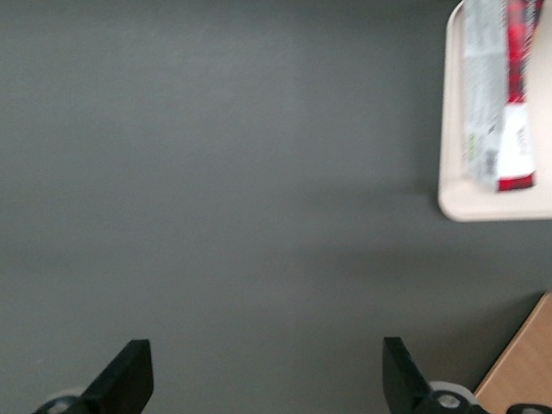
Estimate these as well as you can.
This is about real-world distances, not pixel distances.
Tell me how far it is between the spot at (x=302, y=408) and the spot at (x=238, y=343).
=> 5.7in
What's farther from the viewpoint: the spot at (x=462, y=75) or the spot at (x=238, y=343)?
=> the spot at (x=238, y=343)
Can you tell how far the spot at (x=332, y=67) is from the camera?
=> 18.8in
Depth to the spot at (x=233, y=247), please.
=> 21.3in
